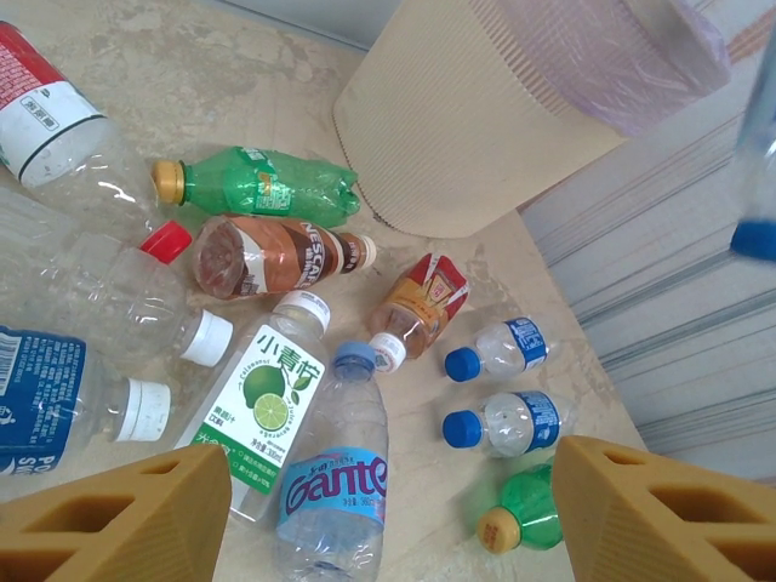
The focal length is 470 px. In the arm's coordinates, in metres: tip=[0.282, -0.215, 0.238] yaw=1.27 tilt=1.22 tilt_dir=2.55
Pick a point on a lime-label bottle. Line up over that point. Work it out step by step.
Lime-label bottle: pixel (261, 406)
Spot straight below the gripper: (108, 574)
Gap right in the image ~ 0.046 m
Gap up in the image ~ 0.087 m
Image right, in the arm's axes = (cos(yaw), sin(yaw)) = (cos(1.27), sin(1.27)) = (0.296, 0.955)
Image up, in the arm's axes = (-sin(yaw), cos(yaw)) = (-0.955, 0.296)
Move = gap right * image right + gap up * image up = 0.046 * (0.296, 0.955) + 0.087 * (-0.955, 0.296) = (-0.069, 0.070) m
Goal = tip + move = (0.282, -0.215) + (-0.069, 0.070) = (0.213, -0.145) m
Distance to move = sqrt((-0.069)**2 + 0.070**2) = 0.098 m
Lined up to begin with (within 0.02 m)? 0.098 >= 0.02, so no
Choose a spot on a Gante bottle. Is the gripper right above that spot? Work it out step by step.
Gante bottle: pixel (334, 466)
Spot straight below the gripper: (108, 574)
Gap right in the image ~ 0.089 m
Gap up in the image ~ 0.056 m
Image right, in the arm's axes = (cos(yaw), sin(yaw)) = (cos(1.27), sin(1.27)) = (0.296, 0.955)
Image up, in the arm's axes = (-sin(yaw), cos(yaw)) = (-0.955, 0.296)
Move = gap right * image right + gap up * image up = 0.089 * (0.296, 0.955) + 0.056 * (-0.955, 0.296) = (-0.027, 0.102) m
Goal = tip + move = (0.282, -0.215) + (-0.027, 0.102) = (0.255, -0.113) m
Distance to move = sqrt((-0.027)**2 + 0.102**2) = 0.106 m
Lined up (within 0.02 m)? 0.106 >= 0.02, so no
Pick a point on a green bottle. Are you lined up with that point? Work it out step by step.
Green bottle: pixel (273, 182)
Spot straight below the gripper: (108, 574)
Gap right in the image ~ 0.016 m
Gap up in the image ~ 0.248 m
Image right, in the arm's axes = (cos(yaw), sin(yaw)) = (cos(1.27), sin(1.27)) = (0.296, 0.955)
Image up, in the arm's axes = (-sin(yaw), cos(yaw)) = (-0.955, 0.296)
Move = gap right * image right + gap up * image up = 0.016 * (0.296, 0.955) + 0.248 * (-0.955, 0.296) = (-0.232, 0.089) m
Goal = tip + move = (0.282, -0.215) + (-0.232, 0.089) = (0.050, -0.126) m
Distance to move = sqrt((-0.232)**2 + 0.089**2) = 0.248 m
Lined up (within 0.02 m)? 0.248 >= 0.02, so no
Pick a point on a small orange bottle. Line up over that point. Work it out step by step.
Small orange bottle: pixel (418, 304)
Spot straight below the gripper: (108, 574)
Gap right in the image ~ 0.160 m
Gap up in the image ~ 0.201 m
Image right, in the arm's axes = (cos(yaw), sin(yaw)) = (cos(1.27), sin(1.27)) = (0.296, 0.955)
Image up, in the arm's axes = (-sin(yaw), cos(yaw)) = (-0.955, 0.296)
Move = gap right * image right + gap up * image up = 0.160 * (0.296, 0.955) + 0.201 * (-0.955, 0.296) = (-0.145, 0.212) m
Goal = tip + move = (0.282, -0.215) + (-0.145, 0.212) = (0.137, -0.003) m
Distance to move = sqrt((-0.145)**2 + 0.212**2) = 0.257 m
Lined up to begin with (within 0.02 m)? 0.257 >= 0.02, so no
